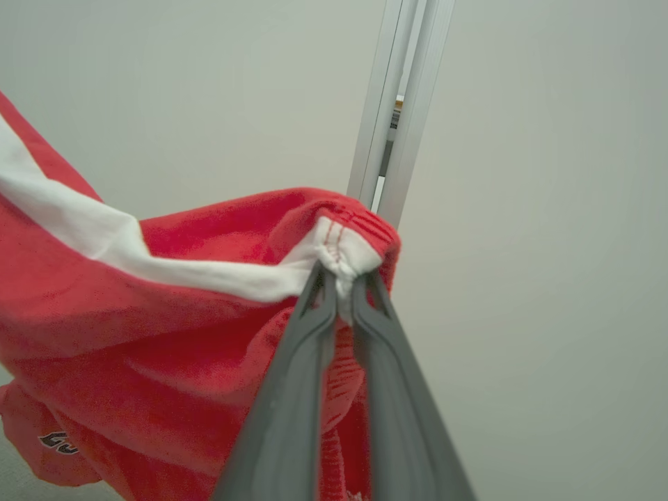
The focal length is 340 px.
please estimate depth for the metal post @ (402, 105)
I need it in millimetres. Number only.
425

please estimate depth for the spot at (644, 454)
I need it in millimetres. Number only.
412

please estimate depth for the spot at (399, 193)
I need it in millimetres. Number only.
445

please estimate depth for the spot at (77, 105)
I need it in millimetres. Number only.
547

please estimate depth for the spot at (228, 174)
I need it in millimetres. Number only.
502

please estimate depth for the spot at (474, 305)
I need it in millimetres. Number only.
442

